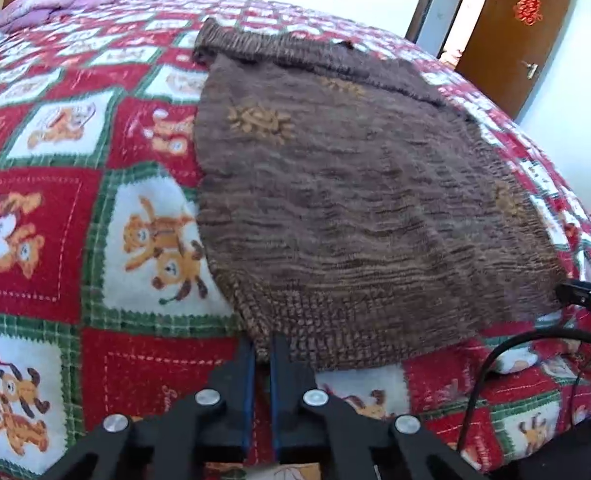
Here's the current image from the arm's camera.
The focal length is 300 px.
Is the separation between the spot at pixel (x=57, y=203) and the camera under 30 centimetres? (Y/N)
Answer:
Y
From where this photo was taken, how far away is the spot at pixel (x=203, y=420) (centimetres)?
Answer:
6.4 centimetres
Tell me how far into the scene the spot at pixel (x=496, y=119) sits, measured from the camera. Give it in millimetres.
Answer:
556 millimetres
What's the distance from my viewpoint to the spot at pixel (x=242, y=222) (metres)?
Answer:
0.156 metres
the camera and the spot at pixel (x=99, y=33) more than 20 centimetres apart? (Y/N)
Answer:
Y
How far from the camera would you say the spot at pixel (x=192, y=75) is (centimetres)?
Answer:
25.4 centimetres
